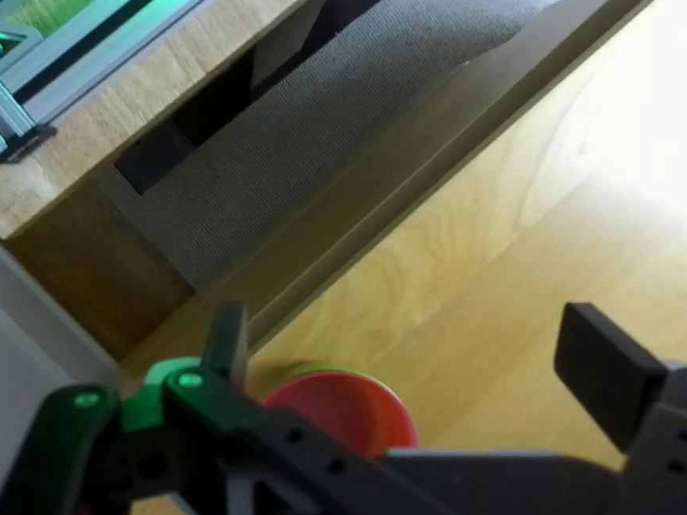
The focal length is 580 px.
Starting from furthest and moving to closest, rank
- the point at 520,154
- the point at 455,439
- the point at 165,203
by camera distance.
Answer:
the point at 165,203 > the point at 455,439 > the point at 520,154

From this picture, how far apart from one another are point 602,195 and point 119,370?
0.990m

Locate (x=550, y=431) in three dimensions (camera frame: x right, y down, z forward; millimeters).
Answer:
(159, 135, 464)

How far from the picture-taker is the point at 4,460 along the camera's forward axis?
0.747 metres

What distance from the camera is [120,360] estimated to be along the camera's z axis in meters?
1.171

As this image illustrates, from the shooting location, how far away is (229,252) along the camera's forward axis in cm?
117.4

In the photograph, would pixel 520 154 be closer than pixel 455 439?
Yes

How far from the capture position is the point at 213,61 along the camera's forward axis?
0.407 metres

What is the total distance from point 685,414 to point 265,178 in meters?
1.089

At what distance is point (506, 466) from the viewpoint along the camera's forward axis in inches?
3.76

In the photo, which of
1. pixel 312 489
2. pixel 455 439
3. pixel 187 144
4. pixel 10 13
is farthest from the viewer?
pixel 187 144

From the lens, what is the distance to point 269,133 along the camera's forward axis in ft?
3.732

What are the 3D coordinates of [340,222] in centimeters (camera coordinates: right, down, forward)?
(-0.4, -3.2, 53.5)

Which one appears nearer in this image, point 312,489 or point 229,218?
point 312,489

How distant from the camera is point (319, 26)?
3.324ft

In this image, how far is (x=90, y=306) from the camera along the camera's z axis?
1.161 meters

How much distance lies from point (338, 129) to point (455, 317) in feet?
2.582

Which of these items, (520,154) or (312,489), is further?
(520,154)

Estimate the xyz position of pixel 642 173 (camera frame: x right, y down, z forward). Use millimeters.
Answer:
(214, -61, 441)

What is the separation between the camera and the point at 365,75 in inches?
45.15

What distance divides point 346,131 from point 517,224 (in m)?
0.773

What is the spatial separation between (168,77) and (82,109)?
6.5cm

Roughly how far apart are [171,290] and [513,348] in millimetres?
877
